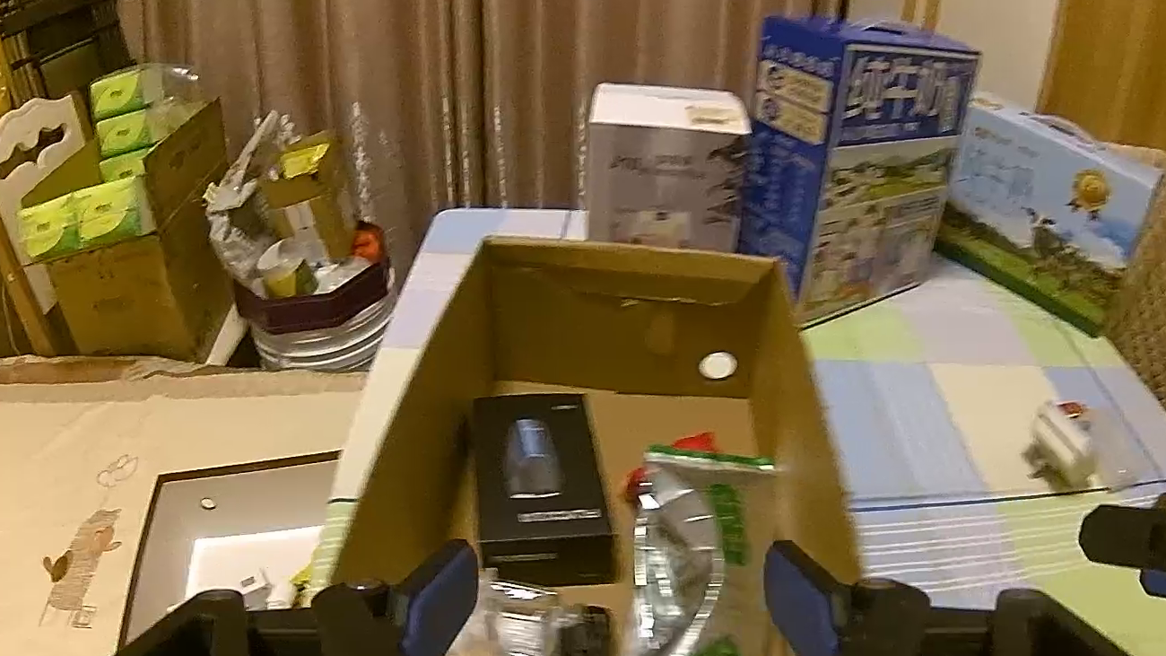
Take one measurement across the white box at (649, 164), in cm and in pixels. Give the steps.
True span ≈ 13.6 cm
Opposite edges: (587, 159), (744, 173)
Span in the image = √((744 - 587)² + (173 - 159)²) = 158 px
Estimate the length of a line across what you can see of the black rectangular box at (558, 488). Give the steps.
True span ≈ 7.7 cm
Opposite edges: (475, 494), (604, 486)
Span in the image = √((604 - 475)² + (494 - 486)²) = 129 px
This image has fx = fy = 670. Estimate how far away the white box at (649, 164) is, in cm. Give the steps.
Distance from the camera = focal length · true span / span in the image = 670 · 13.6 / 158 = 57.7 cm
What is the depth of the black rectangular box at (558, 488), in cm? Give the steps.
Distance from the camera = focal length · true span / span in the image = 670 · 7.7 / 129 = 40.0 cm
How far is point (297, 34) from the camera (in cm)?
133.5
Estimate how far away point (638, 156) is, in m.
0.55
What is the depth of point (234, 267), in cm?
100.5
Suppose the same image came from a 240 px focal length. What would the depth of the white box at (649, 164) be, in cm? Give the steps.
Distance from the camera = focal length · true span / span in the image = 240 · 13.6 / 158 = 20.7 cm
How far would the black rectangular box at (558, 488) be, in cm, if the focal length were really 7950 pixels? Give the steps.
Distance from the camera = focal length · true span / span in the image = 7950 · 7.7 / 129 = 474.5 cm
